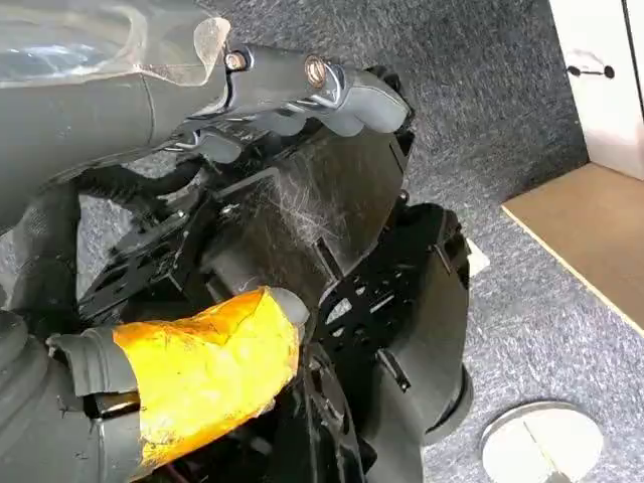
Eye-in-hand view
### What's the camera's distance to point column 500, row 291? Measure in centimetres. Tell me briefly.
Roughly 104.8 cm from the viewpoint.

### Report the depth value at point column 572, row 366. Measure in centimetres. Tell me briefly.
Approximately 116.9 cm.

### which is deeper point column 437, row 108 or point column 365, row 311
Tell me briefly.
Point column 437, row 108 lies farther out.

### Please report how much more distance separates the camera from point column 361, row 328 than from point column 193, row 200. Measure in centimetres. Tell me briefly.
Something like 13.7 cm.

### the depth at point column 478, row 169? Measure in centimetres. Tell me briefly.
90.1 cm.

